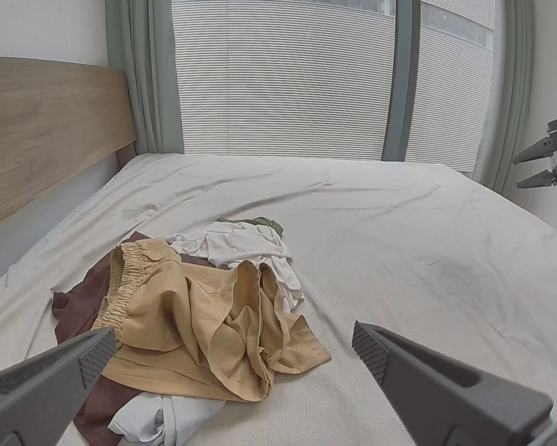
Check: point (131, 299) nearer than 40 centimetres to camera? Reply YES or NO. Answer: YES
whats closer to the camera point (111, 120) or point (210, 292) Answer: point (210, 292)
Give me the range from the camera to point (138, 16). Answer in cm. Answer: about 89 centimetres
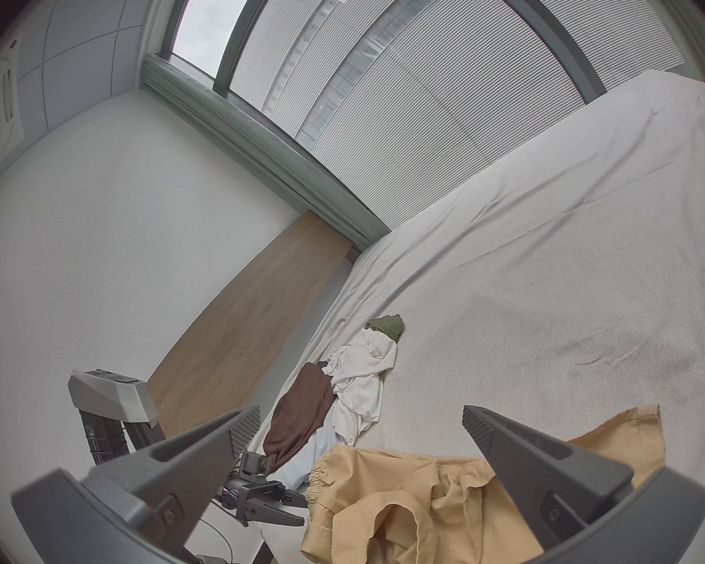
Check: point (547, 313) nearer than 10 centimetres to camera? Reply YES or NO. Answer: NO
whats closer to the camera point (405, 205) or point (241, 396) Answer: point (241, 396)
Give me the range from the camera to point (315, 128). Answer in cm. Answer: about 119 centimetres
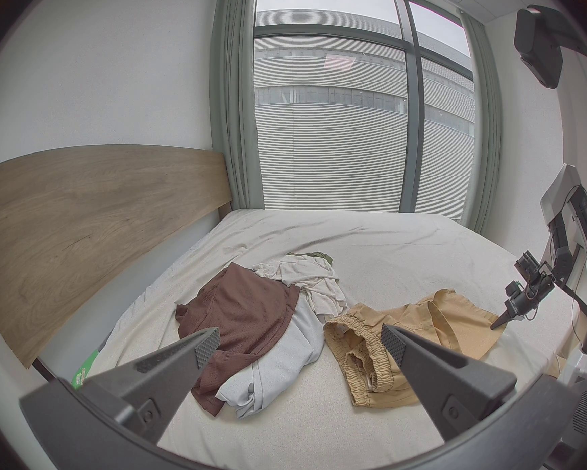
Check: point (225, 202) nearer than 60 centimetres to camera? Reply YES or NO. Answer: NO
whats closer to the camera point (344, 190) or point (283, 356) Answer: point (283, 356)
Give me the range from the camera to point (293, 182). Answer in cm. Answer: about 147 centimetres
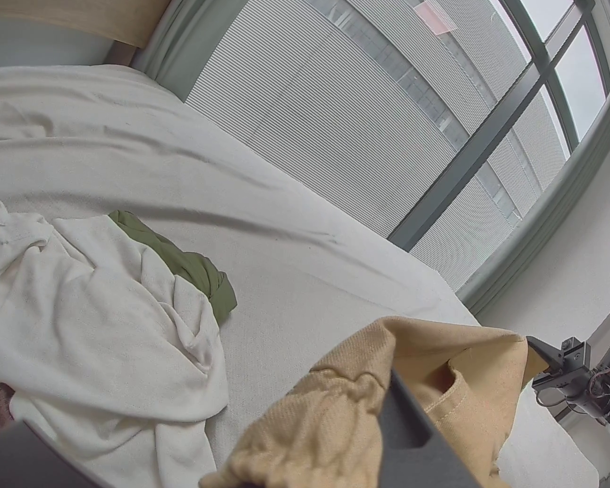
Check: point (213, 145) nearer than 30 centimetres to camera? Reply YES or NO. Answer: NO
whats closer to the camera point (567, 241) or point (182, 137) Answer: point (182, 137)
Give me the range from the camera to point (360, 190). Answer in cm. Answer: about 126 centimetres
